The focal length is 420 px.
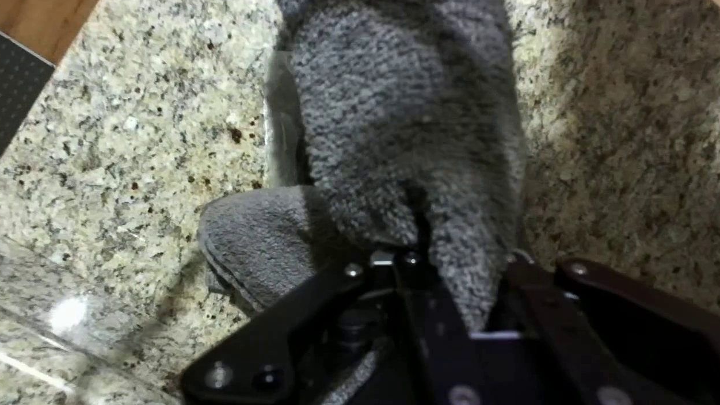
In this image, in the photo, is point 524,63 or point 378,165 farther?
point 524,63

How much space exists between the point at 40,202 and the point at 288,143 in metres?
0.189

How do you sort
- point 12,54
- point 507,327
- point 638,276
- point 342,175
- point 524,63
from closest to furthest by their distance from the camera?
point 507,327, point 342,175, point 524,63, point 638,276, point 12,54

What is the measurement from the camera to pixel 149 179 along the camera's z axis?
1.062 ft

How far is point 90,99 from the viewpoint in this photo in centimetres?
31.3

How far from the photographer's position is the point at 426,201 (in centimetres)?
12.0

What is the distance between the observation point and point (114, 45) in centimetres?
31.0

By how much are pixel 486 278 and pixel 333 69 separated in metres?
0.078

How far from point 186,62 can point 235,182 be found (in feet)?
0.313

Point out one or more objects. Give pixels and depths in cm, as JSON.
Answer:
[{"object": "counter", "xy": [136, 127], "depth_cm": 31.8}]

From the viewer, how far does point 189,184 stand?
327 mm

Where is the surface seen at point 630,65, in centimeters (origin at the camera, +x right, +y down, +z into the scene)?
(22.7, -11.5, 35.3)

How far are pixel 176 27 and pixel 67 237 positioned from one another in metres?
0.179

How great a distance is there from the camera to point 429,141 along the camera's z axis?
0.399 ft

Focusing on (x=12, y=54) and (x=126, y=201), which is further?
(x=12, y=54)

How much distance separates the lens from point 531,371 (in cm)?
8.6

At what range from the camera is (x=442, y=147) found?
0.120 m

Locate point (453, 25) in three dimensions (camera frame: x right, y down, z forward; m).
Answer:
(0.026, -0.049, 0.116)
